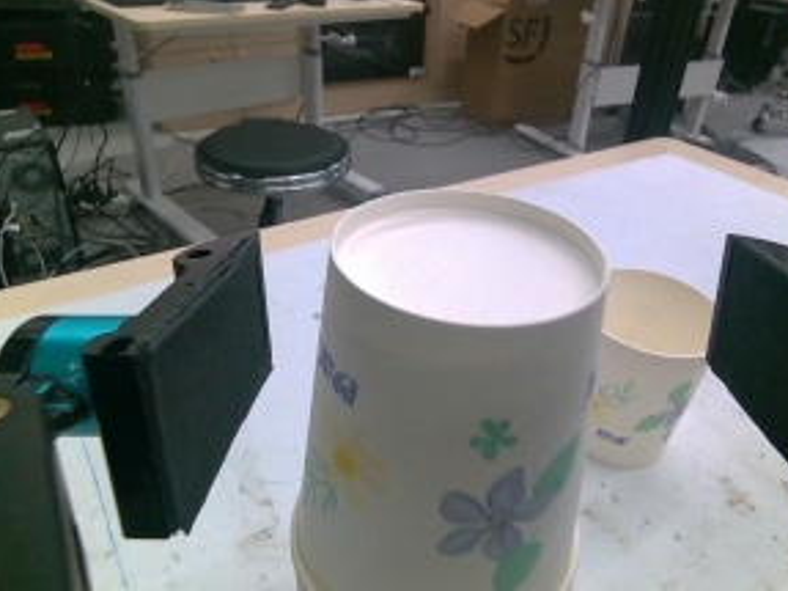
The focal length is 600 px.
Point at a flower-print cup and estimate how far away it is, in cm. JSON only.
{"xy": [454, 372], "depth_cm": 9.5}
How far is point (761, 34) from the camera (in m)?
3.79
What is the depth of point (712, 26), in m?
2.74
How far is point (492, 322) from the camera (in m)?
0.10
